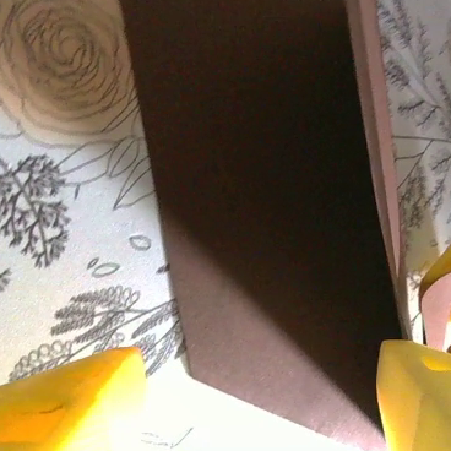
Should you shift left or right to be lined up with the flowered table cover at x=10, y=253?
left
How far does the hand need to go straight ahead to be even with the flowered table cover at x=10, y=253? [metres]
about 0.012 metres
